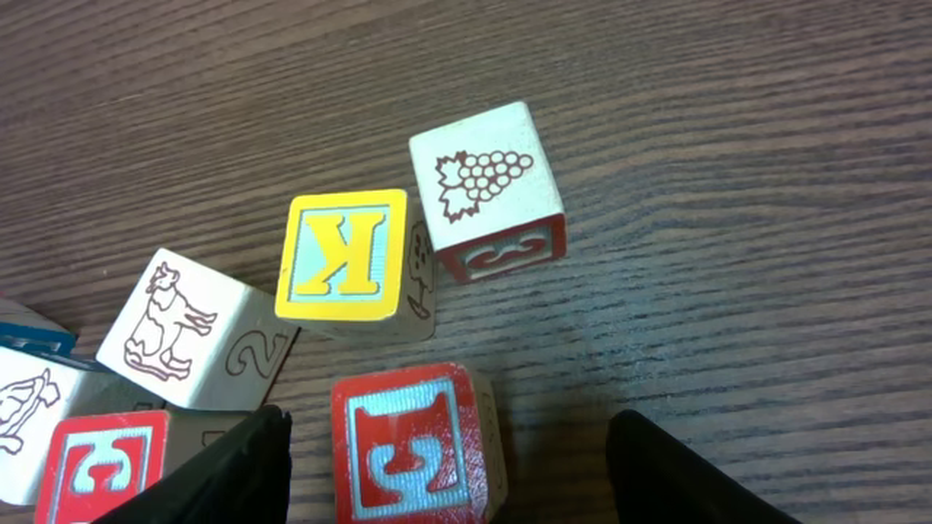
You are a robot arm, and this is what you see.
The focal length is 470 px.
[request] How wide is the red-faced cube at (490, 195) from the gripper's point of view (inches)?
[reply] 1.2
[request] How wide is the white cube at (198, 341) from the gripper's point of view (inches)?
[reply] 1.5
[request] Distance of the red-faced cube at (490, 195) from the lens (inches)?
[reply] 4.1
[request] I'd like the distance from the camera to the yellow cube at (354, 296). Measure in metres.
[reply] 0.103
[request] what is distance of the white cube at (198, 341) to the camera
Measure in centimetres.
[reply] 10.7
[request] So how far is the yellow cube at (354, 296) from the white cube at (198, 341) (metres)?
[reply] 0.038
